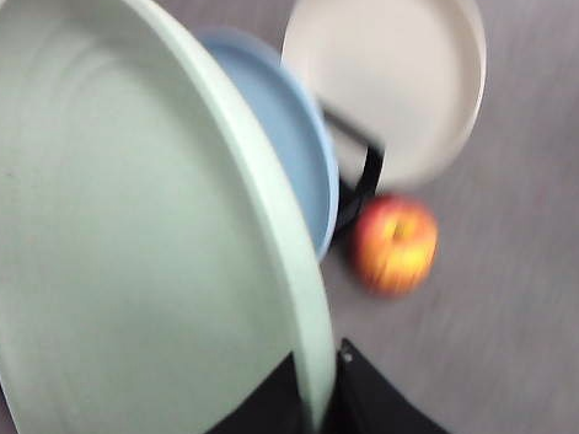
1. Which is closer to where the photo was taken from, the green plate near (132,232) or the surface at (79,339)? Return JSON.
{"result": "green plate near (132,232)"}
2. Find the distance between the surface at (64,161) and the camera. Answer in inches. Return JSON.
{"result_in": 7.7}
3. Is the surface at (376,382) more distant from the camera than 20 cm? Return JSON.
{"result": false}
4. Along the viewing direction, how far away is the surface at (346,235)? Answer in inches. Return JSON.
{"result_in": 19.7}
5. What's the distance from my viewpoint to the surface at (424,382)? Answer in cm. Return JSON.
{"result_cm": 41.8}
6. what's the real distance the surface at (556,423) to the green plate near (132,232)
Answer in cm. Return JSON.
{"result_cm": 35.8}
